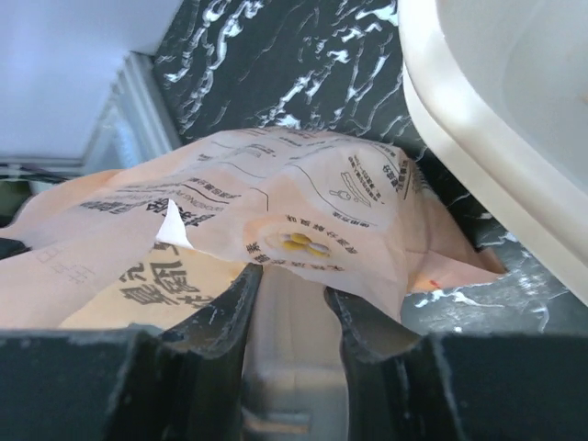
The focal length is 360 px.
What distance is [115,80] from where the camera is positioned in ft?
1.911

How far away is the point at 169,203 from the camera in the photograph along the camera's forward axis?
15.9cm

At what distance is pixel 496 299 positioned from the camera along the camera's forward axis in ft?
0.841

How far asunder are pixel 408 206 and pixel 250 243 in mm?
113

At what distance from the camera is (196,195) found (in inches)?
6.55

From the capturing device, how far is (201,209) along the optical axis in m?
0.152

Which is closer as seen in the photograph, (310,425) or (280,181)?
(310,425)

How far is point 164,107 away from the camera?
511 mm

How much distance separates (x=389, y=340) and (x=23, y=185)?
80.2 cm

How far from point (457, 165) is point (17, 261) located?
199 millimetres

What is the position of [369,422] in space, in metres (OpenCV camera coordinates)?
(0.013, 0.035, 0.064)

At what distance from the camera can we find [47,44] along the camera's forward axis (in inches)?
18.93

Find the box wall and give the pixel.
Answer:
(478, 164)

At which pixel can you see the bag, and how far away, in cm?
(303, 183), 17.5 cm

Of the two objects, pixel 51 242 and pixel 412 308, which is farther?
pixel 412 308

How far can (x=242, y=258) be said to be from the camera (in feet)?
0.435

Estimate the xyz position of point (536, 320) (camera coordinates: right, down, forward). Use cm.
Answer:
(16.2, 6.5, 24.2)

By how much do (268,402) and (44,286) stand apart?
9.9 cm

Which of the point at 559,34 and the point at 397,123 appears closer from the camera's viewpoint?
the point at 559,34
